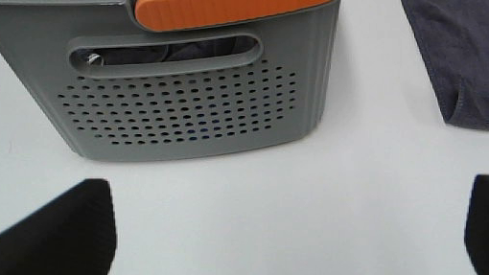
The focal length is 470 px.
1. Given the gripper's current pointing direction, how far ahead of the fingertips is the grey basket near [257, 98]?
22.3 cm.
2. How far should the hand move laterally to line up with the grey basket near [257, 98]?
Left 2.1 cm.
